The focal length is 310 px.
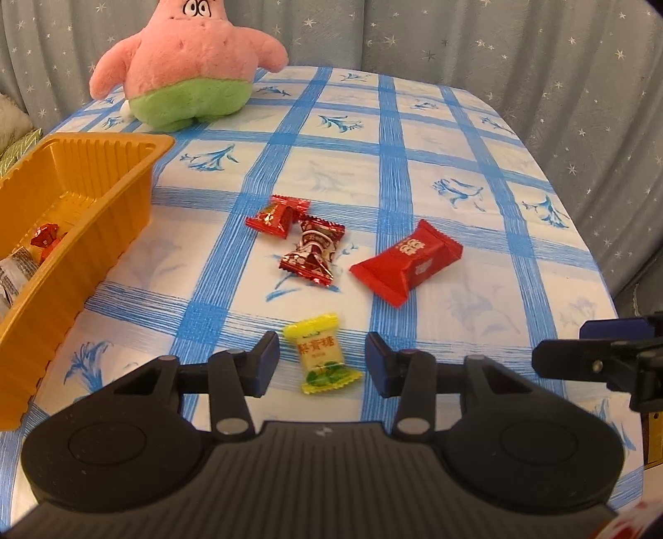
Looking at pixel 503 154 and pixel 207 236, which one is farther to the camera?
pixel 503 154

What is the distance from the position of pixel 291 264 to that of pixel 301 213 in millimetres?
51

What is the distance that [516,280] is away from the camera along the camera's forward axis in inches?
8.15

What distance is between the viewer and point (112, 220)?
0.17m

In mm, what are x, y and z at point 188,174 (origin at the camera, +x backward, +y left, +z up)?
(-266, 128, 84)

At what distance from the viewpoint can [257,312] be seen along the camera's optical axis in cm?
18.4

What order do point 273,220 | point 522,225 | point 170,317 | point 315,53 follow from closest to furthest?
point 170,317 < point 273,220 < point 522,225 < point 315,53

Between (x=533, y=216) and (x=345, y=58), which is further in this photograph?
(x=345, y=58)

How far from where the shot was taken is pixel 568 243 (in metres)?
0.23

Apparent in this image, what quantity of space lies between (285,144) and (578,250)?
32.3 cm

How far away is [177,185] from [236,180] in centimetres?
5.6

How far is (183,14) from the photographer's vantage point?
23.5 centimetres

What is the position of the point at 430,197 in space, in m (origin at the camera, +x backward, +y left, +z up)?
(-0.260, -0.095, 0.058)

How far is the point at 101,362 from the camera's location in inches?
5.93

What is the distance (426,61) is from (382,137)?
0.39 metres

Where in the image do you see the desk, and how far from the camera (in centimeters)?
(456,166), 30.0 centimeters

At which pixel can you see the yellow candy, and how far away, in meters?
(321, 355), 0.160 meters

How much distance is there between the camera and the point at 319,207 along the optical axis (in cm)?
24.3

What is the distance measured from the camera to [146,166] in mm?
174
